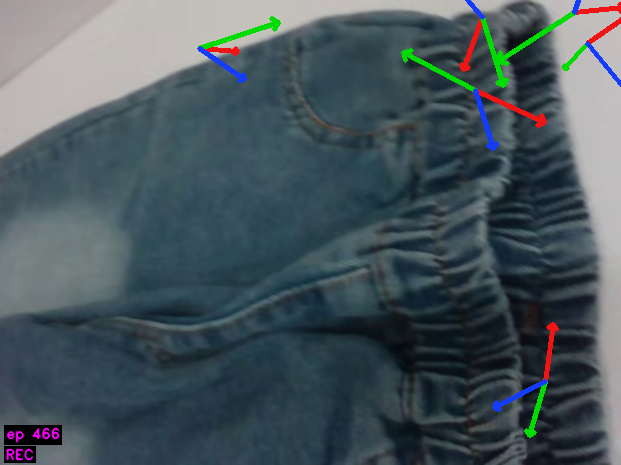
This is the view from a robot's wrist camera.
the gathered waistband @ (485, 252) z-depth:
21.2cm.
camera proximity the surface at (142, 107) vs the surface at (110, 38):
The surface at (142, 107).
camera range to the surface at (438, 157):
24.4cm.
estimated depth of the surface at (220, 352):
27.8cm.
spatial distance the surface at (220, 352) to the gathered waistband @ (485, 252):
13.5cm.
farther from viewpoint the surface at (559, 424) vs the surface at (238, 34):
The surface at (238, 34).
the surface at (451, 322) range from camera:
22.1cm.
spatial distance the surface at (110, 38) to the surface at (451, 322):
37.9cm.
